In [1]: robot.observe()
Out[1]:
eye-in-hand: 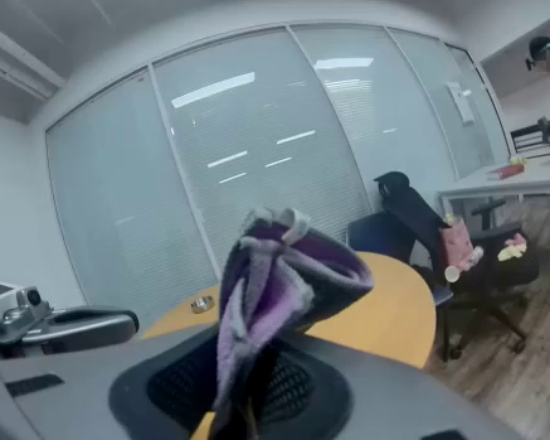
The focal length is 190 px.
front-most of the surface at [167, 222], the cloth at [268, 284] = cloth at [268, 284]
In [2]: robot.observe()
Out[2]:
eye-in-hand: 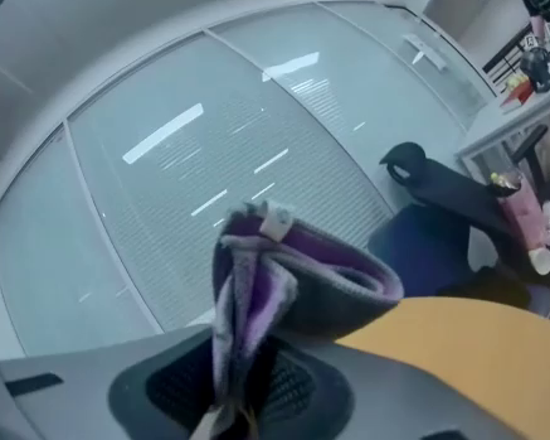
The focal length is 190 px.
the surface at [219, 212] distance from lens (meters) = 0.729
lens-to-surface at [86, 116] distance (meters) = 0.733
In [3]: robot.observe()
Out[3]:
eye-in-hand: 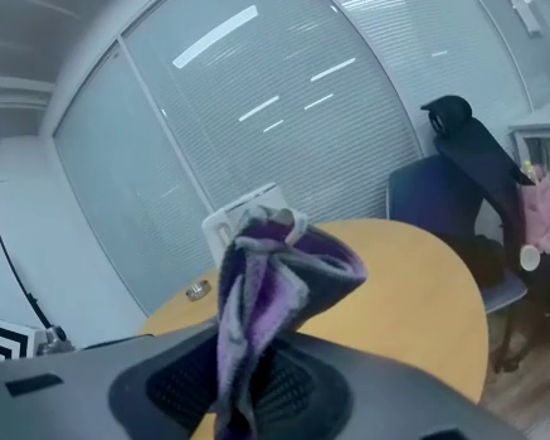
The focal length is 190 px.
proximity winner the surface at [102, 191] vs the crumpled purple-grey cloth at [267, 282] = crumpled purple-grey cloth at [267, 282]
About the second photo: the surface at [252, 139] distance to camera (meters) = 0.811
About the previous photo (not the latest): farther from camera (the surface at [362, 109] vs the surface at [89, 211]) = surface at [362, 109]
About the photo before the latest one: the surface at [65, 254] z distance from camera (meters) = 0.577
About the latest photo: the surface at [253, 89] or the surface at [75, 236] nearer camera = surface at [253, 89]
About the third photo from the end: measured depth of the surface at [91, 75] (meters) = 0.900
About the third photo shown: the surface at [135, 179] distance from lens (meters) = 0.988
